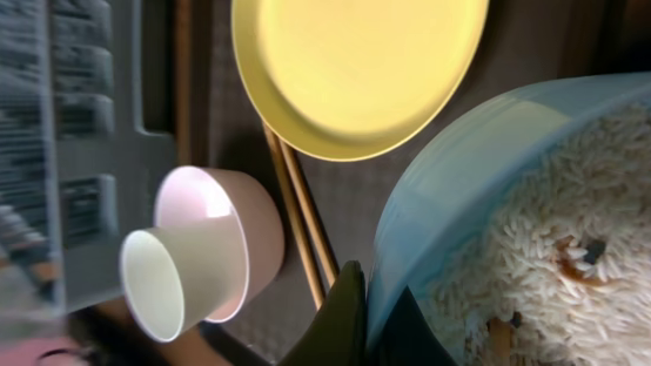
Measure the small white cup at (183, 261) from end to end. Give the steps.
Physical size ≈ 12.5 cm
Edges: (130, 309), (263, 189)
Size in pixels = √((263 - 130)² + (309 - 189)²) = 179 px
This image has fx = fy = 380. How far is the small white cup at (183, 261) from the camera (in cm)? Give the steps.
Distance = focal length · physical size / size in pixels = 380 · 12.5 / 179 = 26.5 cm
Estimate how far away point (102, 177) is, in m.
0.336
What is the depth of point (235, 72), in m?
0.311
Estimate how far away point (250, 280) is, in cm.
25.9
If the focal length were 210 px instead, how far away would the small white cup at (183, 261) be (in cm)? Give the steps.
Distance = focal length · physical size / size in pixels = 210 · 12.5 / 179 = 14.7 cm
